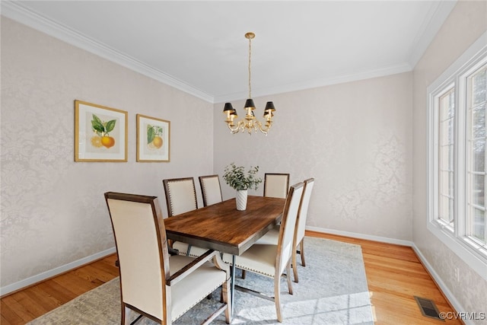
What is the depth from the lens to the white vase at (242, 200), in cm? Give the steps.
Opposite edges: (241, 190), (241, 211)
Physical size across the view ≈ 22.6 cm
Apparent size = 211 - 190 = 21 px
Focal length ≈ 210 px
Depth = focal length × physical size / apparent size = 210 × 22.6 / 21 = 226.0 cm
